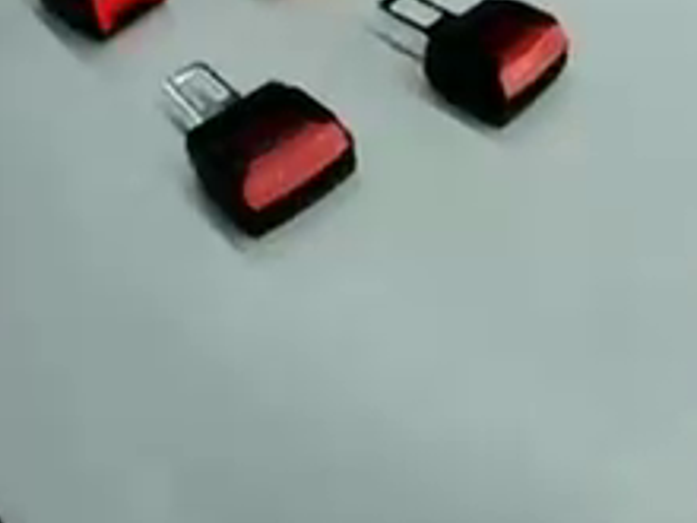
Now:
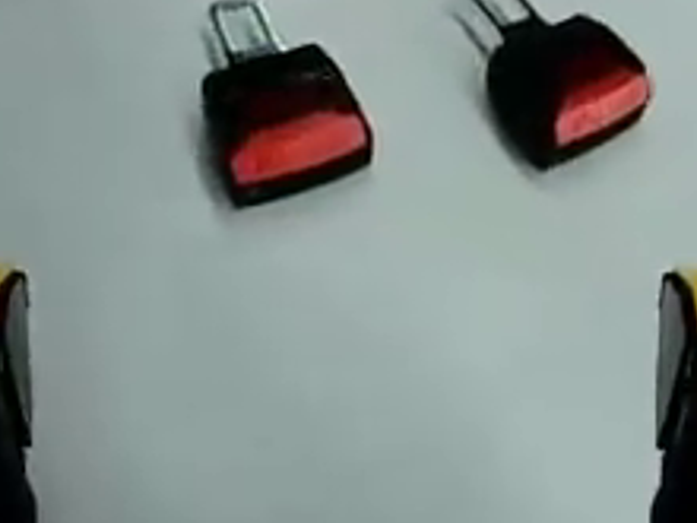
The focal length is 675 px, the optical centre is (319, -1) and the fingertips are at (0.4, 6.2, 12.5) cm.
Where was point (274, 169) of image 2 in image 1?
[281, 189]
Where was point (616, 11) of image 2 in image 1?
out of view
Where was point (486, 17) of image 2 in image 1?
[407, 25]
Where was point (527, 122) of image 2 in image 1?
[473, 92]
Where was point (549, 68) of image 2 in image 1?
[477, 44]
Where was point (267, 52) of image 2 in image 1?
[233, 100]
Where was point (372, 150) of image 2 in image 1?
[354, 152]
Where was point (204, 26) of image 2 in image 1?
[162, 98]
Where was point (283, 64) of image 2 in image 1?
[253, 104]
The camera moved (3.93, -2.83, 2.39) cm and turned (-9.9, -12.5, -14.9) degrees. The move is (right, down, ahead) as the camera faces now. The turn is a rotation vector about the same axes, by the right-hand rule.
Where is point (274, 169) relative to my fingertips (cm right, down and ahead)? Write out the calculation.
Same point in image 1: (281, 189)
Lens distortion: small
Without the rotation = (281, 189) rotated by (9.9, 12.5, 14.9) degrees = (395, 73)
Parallax in x = 395 - 274 = 121 px
Pixels from centre = 395 - 319 = 76 px
Depth = (focal length · move right - pixels from centre · move ahead) / parallax = (675 · 3.93 - 76 · 2.39) / 121 = (2652.75 - 181.64) / 121 = 2471.11 / 121 = 20.4 cm
Right of the camera ≈ -1.4 cm
Down from the camera ≈ 5.3 cm
From the fingertips = (right, down, depth) - fingertips = (-1.4, 5.3, 20.4) - (0.4, 6.2, 12.5) = (-1.8, -0.9, 7.9) cm
Is that point where the fingertips would close? no
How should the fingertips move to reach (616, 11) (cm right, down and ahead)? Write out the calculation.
Same point in image 1: out of view, so can't triangulate
Depth ≈ 28.6 cm
Right of the camera ≈ 13.5 cm
Down from the camera ≈ 0.5 cm
From the fingertips = (right, down, depth) - fingertips = (13.5, 0.5, 28.6) - (0.4, 6.2, 12.5) = (13.1, -5.7, 16.1) cm
Is that point where the fingertips would close? no
